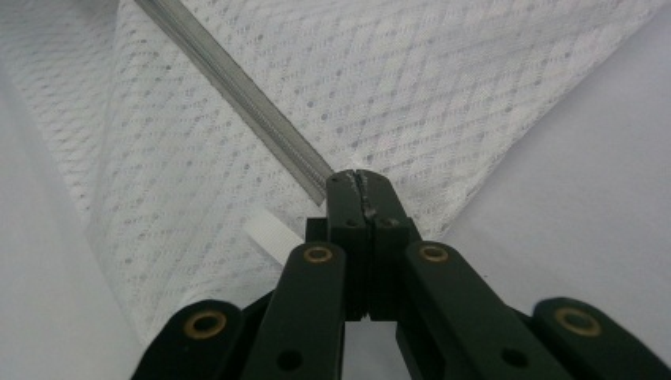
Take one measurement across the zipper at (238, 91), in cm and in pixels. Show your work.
Physical size: about 1.2 cm
Endpoints: (228, 101), (252, 80)
Apparent size = sqrt((252 - 228)^2 + (101 - 80)^2) = 32 px
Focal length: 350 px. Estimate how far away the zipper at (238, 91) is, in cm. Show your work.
Distance from the camera = focal length * physical size / apparent size = 350 * 1.2 / 32 = 13.1 cm
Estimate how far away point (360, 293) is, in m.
0.076
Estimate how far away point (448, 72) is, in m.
0.107
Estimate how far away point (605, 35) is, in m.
0.111
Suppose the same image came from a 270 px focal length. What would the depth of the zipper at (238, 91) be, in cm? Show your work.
Distance from the camera = focal length * physical size / apparent size = 270 * 1.2 / 32 = 10.1 cm
